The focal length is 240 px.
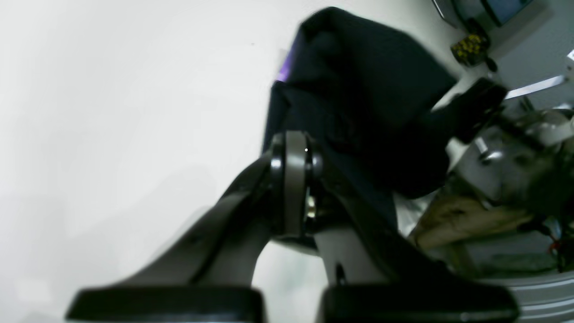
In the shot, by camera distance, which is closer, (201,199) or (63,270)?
(63,270)

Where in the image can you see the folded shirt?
(368, 107)

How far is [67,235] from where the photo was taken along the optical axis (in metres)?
0.136

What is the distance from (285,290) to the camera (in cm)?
20.2

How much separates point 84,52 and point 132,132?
0.065 metres

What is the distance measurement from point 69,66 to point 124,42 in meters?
0.043

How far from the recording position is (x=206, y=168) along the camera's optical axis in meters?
0.193

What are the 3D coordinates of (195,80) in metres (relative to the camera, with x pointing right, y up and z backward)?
(-0.083, 0.073, -0.211)

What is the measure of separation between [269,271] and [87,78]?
0.635 ft

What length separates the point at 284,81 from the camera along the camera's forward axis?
26.9cm

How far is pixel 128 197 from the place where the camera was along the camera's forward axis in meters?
0.158

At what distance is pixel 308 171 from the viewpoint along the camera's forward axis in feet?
0.325

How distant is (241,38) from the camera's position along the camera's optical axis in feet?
0.842

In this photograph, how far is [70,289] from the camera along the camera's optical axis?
0.428ft

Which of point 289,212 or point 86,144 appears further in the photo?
point 86,144

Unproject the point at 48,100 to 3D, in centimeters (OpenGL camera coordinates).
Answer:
(-15.2, 4.0, -15.0)

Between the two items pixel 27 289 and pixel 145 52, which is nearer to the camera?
pixel 27 289

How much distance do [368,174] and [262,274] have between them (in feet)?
0.568
